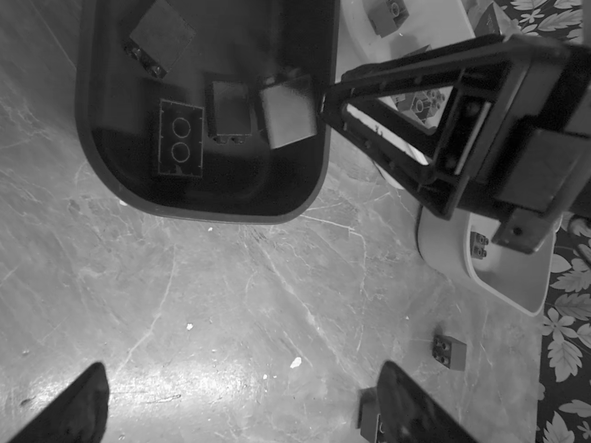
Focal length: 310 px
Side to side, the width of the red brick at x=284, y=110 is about 0.039 metres.
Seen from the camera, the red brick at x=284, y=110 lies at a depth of 0.203 metres.
